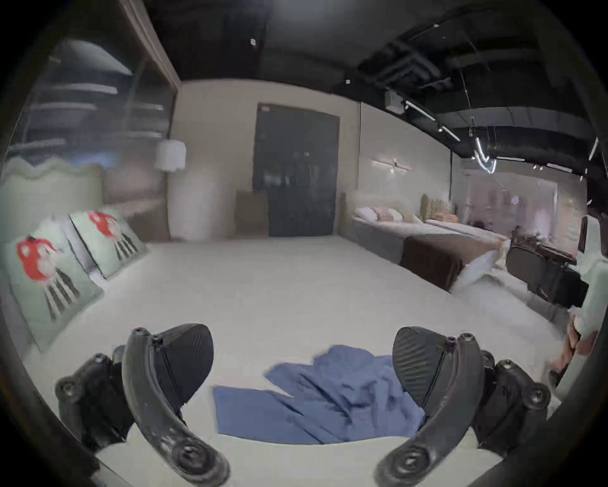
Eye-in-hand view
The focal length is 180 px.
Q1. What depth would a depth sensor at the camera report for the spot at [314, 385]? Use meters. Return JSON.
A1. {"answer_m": 0.27}

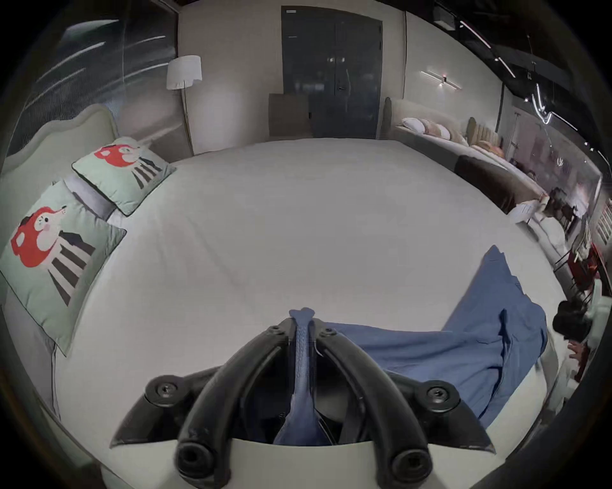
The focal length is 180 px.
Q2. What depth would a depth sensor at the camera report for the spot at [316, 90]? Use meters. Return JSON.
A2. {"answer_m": 1.89}

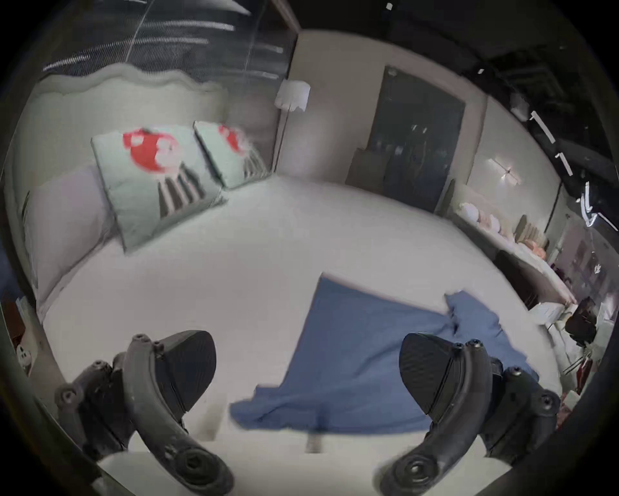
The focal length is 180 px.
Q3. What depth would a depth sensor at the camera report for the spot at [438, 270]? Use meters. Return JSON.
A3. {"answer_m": 0.52}

